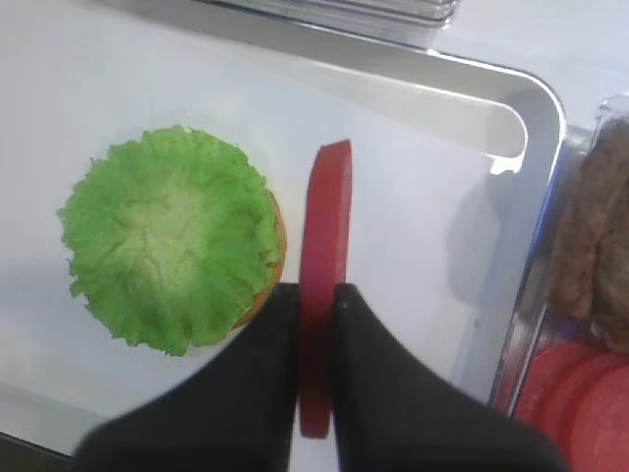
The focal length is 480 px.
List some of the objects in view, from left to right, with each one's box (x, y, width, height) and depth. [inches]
1. metal tray: [0, 0, 565, 453], 10.3 in
2. green lettuce leaf: [58, 126, 224, 230], 10.0 in
3. metal tray: [491, 93, 138, 322], 8.7 in

